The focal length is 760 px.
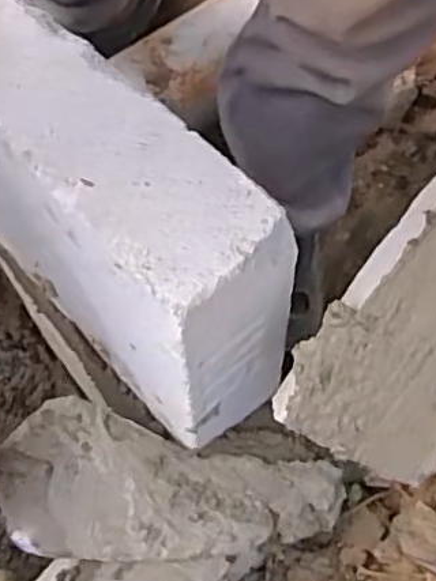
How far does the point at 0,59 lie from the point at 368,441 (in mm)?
273

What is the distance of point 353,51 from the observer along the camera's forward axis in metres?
0.528

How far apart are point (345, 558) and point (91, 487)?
16.8 cm

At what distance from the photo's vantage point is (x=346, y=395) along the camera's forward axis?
1.153 feet

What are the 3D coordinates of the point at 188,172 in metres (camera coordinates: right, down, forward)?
(-0.014, -0.056, 0.358)

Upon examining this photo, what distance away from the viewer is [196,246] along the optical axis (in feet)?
1.103

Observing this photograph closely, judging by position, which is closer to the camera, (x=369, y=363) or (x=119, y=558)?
(x=369, y=363)

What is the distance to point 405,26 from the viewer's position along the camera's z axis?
50.7cm

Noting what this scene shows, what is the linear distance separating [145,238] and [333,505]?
223 mm

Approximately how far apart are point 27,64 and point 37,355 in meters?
0.432

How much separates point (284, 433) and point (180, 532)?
0.289 ft

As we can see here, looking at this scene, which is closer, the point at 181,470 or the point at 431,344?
the point at 431,344

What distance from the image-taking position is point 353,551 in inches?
19.43

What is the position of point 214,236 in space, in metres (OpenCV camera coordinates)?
(-0.002, -0.024, 0.339)

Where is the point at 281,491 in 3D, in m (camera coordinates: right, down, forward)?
(0.037, 0.121, 0.463)

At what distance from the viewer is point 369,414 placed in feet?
1.165

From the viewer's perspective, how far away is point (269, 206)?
1.134 ft

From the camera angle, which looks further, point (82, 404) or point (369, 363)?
point (82, 404)

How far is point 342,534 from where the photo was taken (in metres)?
0.497

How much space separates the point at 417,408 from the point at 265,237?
0.106 meters

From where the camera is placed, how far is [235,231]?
1.116 ft
